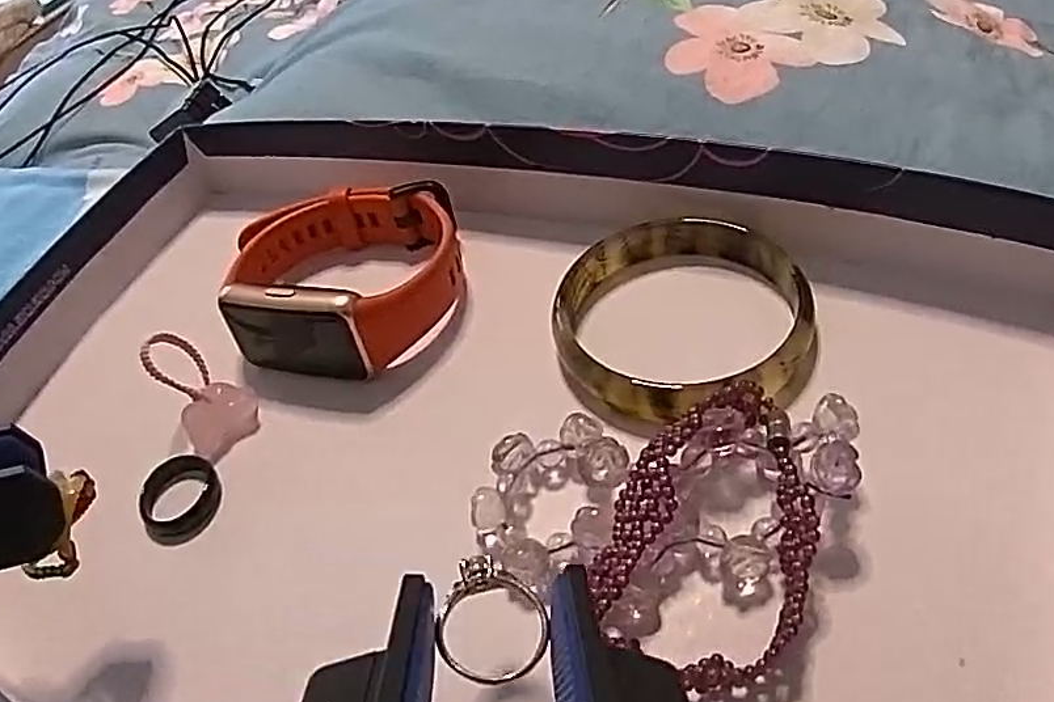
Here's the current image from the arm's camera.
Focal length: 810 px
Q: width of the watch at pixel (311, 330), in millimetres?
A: Something like 63 millimetres.
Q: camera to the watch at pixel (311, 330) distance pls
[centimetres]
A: The watch at pixel (311, 330) sits about 19.1 centimetres away.
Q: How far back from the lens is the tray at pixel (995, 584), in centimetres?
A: Roughly 12.8 centimetres from the viewpoint.
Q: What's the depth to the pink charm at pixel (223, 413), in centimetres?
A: 19.8 centimetres, roughly.
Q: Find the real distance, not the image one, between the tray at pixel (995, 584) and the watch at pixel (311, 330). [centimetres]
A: It's about 16.1 centimetres.
